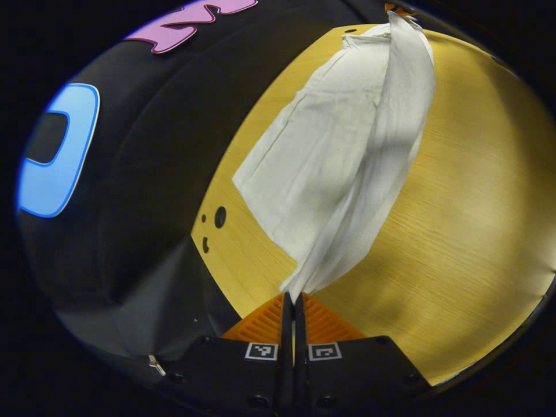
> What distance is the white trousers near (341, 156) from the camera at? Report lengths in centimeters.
23.4 centimeters.
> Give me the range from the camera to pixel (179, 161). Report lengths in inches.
15.1 inches.
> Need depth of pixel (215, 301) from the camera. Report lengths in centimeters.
53.3 centimeters.
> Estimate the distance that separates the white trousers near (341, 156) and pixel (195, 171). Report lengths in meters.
0.367 meters.
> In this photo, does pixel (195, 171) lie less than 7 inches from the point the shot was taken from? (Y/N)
N.
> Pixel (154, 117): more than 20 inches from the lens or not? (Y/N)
N.
